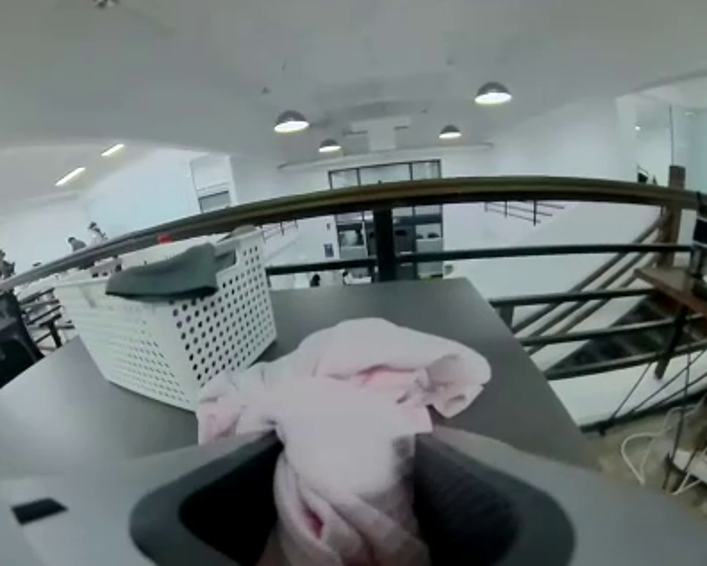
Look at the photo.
Operator: please estimate depth for point x=550, y=263
Tell me briefly.
Robot: Somewhere near 225 cm.
Operator: please estimate depth for point x=177, y=381
Tell me briefly.
Robot: Somewhere near 30 cm.
Operator: please estimate depth for point x=188, y=477
Tell me briefly.
Robot: Somewhere near 6 cm.
Operator: please estimate depth for point x=363, y=295
Tell me briefly.
Robot: Somewhere near 68 cm.
